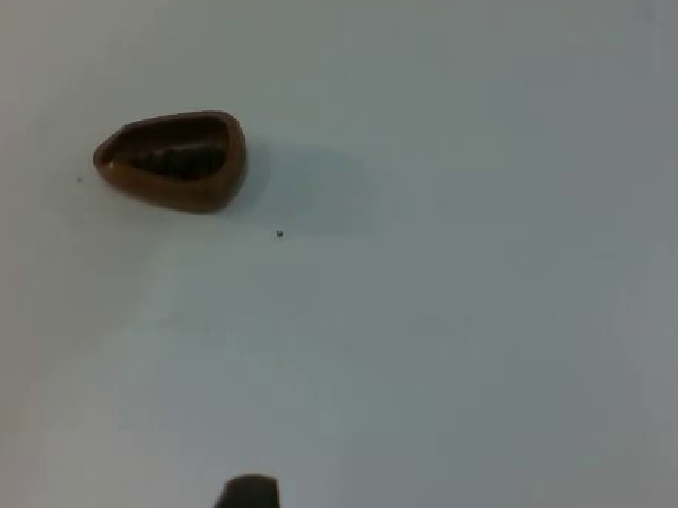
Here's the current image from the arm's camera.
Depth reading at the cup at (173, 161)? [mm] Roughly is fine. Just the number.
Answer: 575
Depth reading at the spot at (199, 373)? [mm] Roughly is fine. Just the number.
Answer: 468
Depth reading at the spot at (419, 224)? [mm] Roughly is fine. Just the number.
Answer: 539
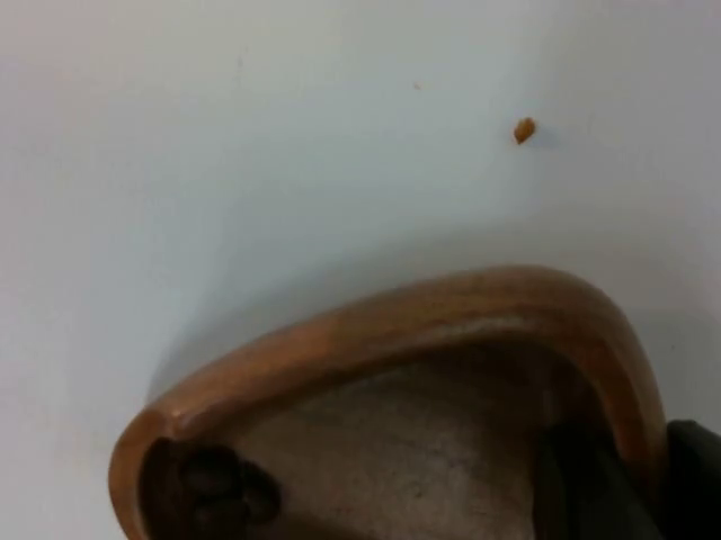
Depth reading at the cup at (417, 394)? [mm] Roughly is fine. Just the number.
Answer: 116
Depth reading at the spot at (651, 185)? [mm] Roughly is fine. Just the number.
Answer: 127
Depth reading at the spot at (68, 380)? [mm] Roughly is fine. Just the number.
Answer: 141
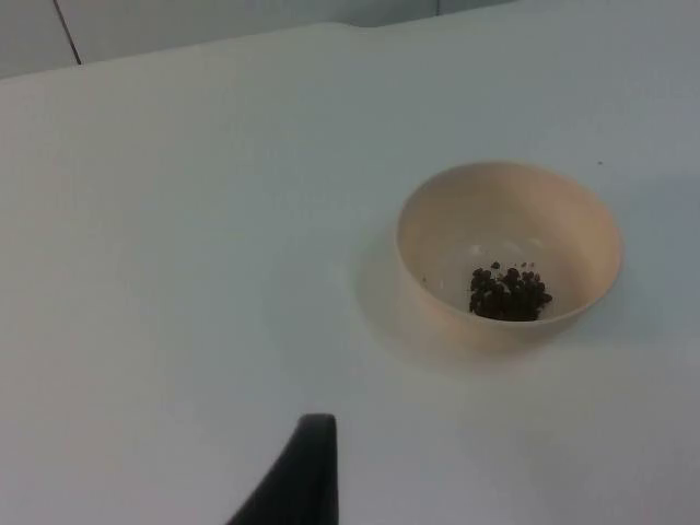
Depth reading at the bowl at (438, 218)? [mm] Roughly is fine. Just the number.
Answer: 494
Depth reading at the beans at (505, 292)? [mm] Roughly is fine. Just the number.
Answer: 486
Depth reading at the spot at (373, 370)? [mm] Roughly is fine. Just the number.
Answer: 454
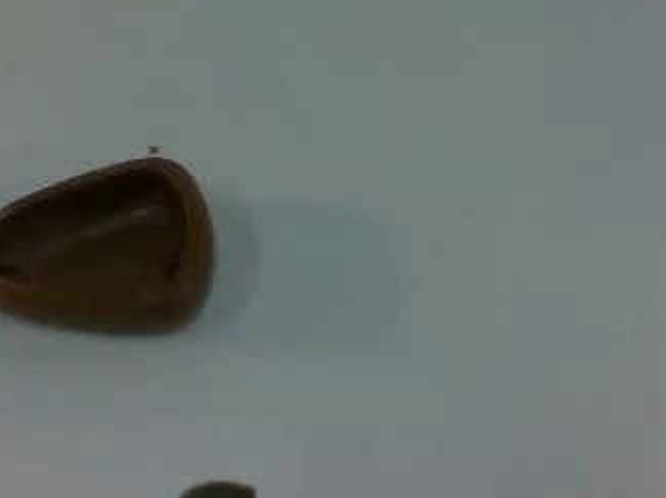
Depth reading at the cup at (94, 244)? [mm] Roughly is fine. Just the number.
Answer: 493
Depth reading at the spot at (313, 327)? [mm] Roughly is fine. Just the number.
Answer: 467
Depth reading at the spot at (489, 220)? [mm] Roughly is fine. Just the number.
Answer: 496
